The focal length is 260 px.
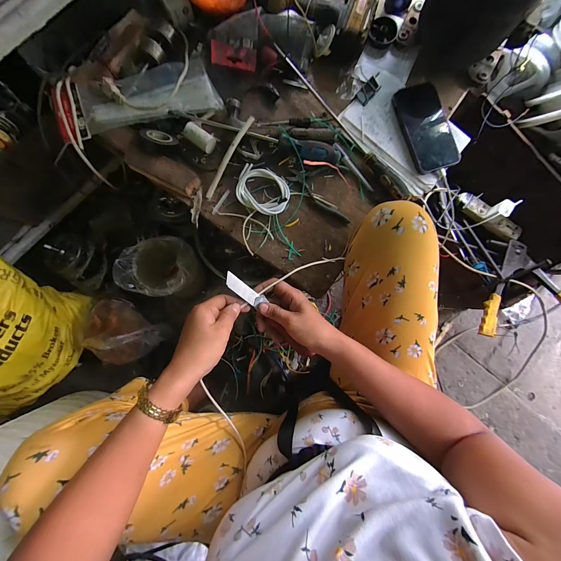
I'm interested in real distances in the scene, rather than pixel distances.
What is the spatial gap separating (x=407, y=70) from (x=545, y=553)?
0.67m

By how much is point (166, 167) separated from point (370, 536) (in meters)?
0.53

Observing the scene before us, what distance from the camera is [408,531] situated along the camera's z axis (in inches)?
7.20

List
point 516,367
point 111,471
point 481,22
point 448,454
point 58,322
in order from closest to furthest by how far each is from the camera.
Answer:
point 111,471
point 448,454
point 481,22
point 58,322
point 516,367

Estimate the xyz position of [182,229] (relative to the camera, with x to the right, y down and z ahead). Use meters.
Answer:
(-0.284, -0.147, 0.758)

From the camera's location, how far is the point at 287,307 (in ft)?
1.25

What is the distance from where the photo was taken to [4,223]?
2.196 ft

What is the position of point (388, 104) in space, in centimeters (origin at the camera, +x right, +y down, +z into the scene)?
(20.0, -32.7, 48.6)

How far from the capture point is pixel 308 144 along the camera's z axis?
45.3 cm

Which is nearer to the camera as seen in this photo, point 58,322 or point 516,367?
point 58,322

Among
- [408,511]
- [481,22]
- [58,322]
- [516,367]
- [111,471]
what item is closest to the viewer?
[408,511]

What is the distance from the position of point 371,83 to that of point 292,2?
194 mm

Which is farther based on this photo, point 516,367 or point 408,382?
point 516,367

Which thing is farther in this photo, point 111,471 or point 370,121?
point 370,121

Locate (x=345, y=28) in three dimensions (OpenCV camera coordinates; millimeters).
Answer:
(113, -437, 453)

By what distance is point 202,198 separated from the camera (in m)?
0.47

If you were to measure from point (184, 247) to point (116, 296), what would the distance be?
313 mm

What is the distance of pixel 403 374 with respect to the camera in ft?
1.16

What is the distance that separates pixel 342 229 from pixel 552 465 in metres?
0.95

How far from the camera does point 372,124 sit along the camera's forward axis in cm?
48.6

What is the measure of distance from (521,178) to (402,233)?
1.604ft

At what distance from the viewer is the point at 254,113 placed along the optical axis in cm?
49.5

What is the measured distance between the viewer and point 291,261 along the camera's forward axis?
18.54 inches
